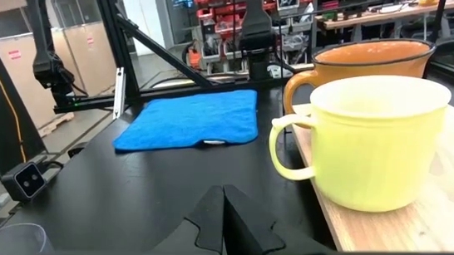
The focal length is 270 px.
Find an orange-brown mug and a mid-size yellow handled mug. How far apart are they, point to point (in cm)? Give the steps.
Orange-brown mug: at (337, 66), depth ≈ 26.6 cm
Mid-size yellow handled mug: at (375, 120), depth ≈ 17.7 cm
Difference across the image ≈ 6.7 cm
Depth difference = 26.6 − 17.7 = 8.9 cm
Distance = √(difference across the image² + depth difference²) = √(6.7² + 8.9²) = 11.1 cm
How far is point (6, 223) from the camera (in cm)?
36.5
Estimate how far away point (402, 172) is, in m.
0.187
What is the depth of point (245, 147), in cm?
43.0
